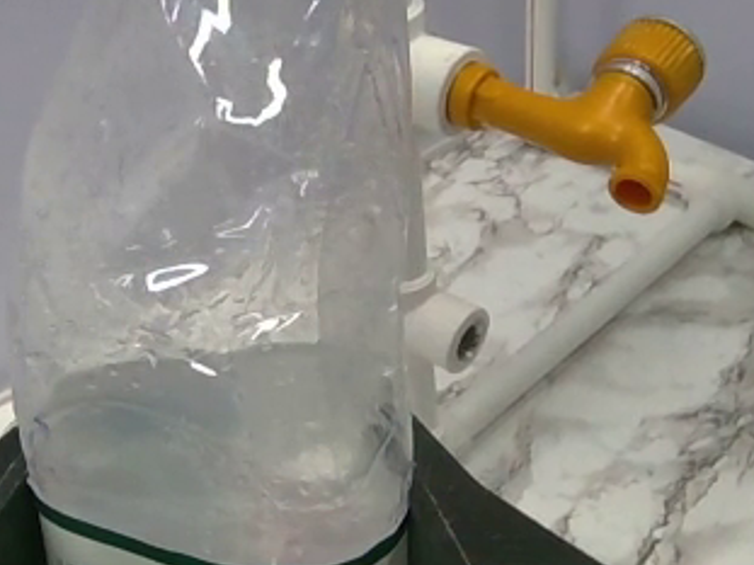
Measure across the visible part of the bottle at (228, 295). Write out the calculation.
Actual size ~ 4.2 cm
Edge pixels: (15, 295), (398, 295)
Size in the image = 398 - 15 = 383 px
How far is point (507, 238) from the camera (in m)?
0.790
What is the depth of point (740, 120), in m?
0.865
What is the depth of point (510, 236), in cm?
79.3
